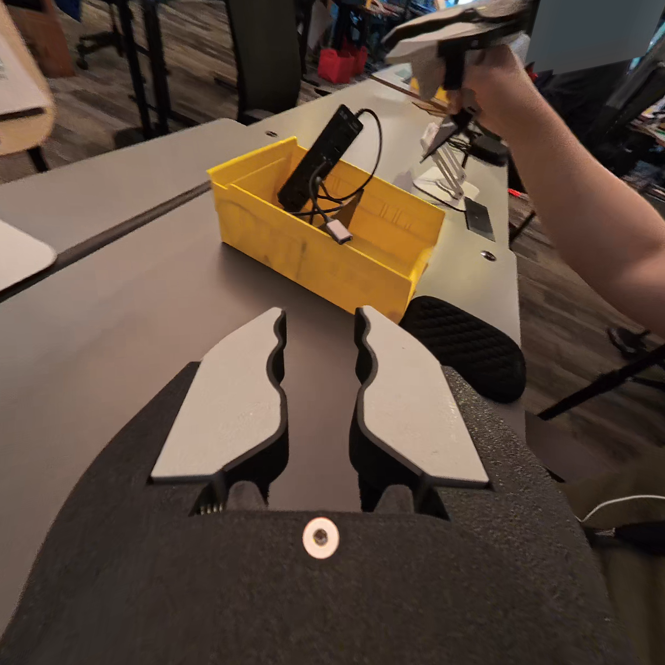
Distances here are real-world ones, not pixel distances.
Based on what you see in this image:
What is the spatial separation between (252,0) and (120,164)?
98.3 cm

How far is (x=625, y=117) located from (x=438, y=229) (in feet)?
5.845

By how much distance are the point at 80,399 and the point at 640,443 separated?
2070 mm

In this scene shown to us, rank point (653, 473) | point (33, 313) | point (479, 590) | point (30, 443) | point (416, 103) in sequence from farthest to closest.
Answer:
1. point (416, 103)
2. point (653, 473)
3. point (33, 313)
4. point (30, 443)
5. point (479, 590)

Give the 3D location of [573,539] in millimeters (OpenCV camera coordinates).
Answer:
(43, 37, 55)

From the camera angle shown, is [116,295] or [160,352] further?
[116,295]

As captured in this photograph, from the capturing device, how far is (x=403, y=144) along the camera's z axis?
1.041 m

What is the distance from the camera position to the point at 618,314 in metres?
2.122

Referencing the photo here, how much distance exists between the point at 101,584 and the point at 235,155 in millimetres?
717

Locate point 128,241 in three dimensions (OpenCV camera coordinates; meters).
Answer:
(-0.272, -0.122, 0.385)

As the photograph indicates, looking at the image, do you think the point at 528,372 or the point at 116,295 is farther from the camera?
the point at 528,372

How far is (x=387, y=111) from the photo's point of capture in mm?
1244

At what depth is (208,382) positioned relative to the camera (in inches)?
3.32

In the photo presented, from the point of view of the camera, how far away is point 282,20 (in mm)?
1146

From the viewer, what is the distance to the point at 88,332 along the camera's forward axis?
29.7 cm

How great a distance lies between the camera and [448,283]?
0.533m

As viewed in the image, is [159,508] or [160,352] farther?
[160,352]

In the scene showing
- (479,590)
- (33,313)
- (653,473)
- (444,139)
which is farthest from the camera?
(444,139)

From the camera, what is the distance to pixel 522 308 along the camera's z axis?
184.0cm

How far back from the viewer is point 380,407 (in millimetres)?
79

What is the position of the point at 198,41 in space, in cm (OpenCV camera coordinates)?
(-161.0, -349.0, 347.0)

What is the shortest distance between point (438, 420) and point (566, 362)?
1.998 m

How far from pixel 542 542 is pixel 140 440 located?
84 mm
